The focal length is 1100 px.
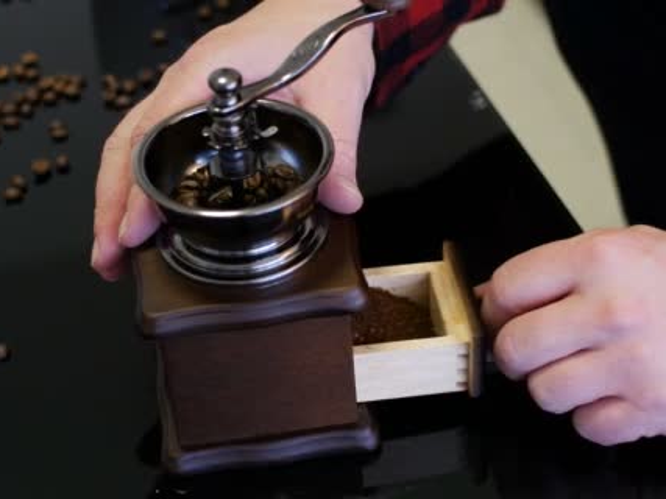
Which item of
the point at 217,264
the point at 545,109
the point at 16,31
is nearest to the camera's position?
the point at 217,264

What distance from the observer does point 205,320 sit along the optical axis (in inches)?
26.4

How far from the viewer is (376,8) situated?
0.70 m

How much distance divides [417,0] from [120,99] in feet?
1.05

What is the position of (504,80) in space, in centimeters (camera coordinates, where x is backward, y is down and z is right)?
(-170, -26, 27)

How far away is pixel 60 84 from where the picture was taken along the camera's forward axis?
1150mm

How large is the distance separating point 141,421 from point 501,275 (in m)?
0.29

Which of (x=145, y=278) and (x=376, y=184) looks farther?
(x=376, y=184)

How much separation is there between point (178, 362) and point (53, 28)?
0.66m

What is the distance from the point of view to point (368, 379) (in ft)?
2.52

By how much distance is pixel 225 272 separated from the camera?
0.68 m

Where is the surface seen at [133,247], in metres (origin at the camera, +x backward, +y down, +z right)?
(-0.72, 0.00, -0.13)

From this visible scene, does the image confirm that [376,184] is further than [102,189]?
Yes

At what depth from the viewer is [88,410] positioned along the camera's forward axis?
0.83m

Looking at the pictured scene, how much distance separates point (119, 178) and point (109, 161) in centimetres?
3

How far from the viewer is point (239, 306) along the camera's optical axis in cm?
67

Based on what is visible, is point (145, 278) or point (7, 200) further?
point (7, 200)

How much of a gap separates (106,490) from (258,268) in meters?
0.22

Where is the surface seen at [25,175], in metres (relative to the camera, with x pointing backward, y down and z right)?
(-1.06, -0.07, -0.29)

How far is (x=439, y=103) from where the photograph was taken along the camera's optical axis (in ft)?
3.71

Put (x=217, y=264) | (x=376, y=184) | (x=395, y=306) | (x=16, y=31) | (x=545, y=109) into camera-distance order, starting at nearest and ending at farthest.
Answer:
(x=217, y=264) → (x=395, y=306) → (x=376, y=184) → (x=16, y=31) → (x=545, y=109)

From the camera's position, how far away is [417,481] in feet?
2.53

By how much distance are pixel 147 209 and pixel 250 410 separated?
15 centimetres
